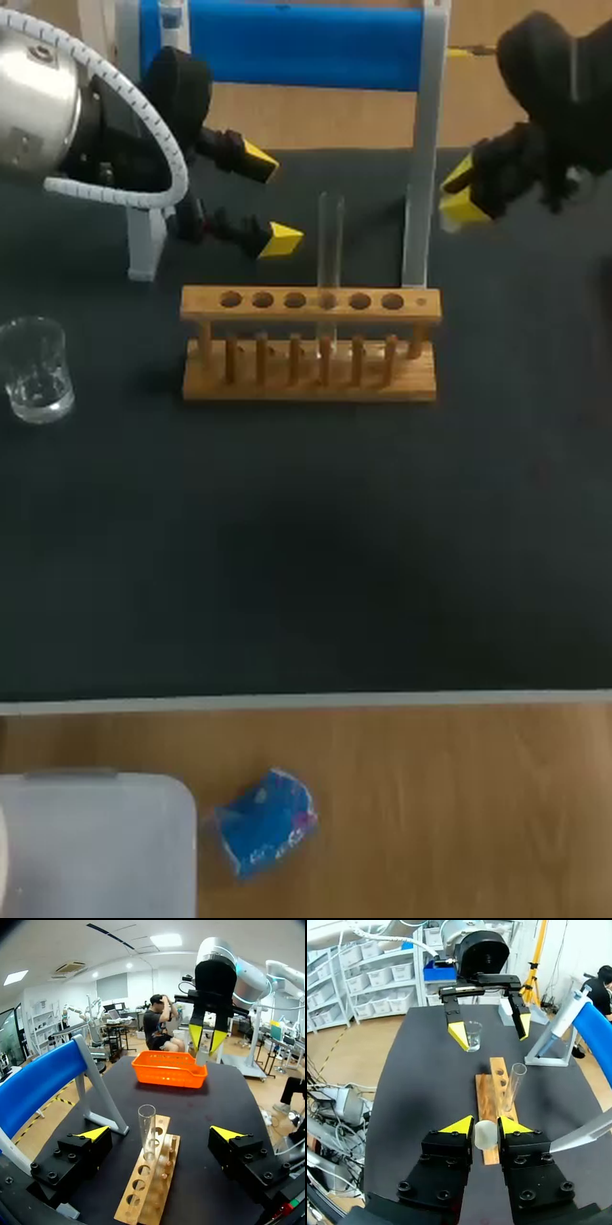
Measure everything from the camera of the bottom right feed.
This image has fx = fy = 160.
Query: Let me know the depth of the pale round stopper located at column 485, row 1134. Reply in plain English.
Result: By my estimate, the pale round stopper located at column 485, row 1134 is 0.10 m from the camera.
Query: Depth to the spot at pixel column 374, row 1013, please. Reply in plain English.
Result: Measured from the camera, the spot at pixel column 374, row 1013 is 1.94 m away.
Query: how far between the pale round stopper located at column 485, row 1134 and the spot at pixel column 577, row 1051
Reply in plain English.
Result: The real-world distance between the pale round stopper located at column 485, row 1134 and the spot at pixel column 577, row 1051 is approximately 2.00 m.
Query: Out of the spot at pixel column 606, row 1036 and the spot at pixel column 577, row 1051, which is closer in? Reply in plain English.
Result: Looking at the spot at pixel column 606, row 1036 and the spot at pixel column 577, row 1051, what sits nearer the lens is the spot at pixel column 606, row 1036.
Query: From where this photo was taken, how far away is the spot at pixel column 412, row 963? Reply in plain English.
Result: The depth of the spot at pixel column 412, row 963 is 1.52 m.
